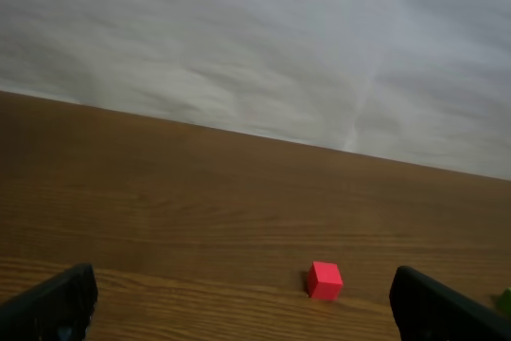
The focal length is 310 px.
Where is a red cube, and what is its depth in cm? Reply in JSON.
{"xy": [325, 282], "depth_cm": 30.4}
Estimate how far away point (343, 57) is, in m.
0.576
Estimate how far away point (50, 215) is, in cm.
34.5
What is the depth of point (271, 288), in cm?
31.5
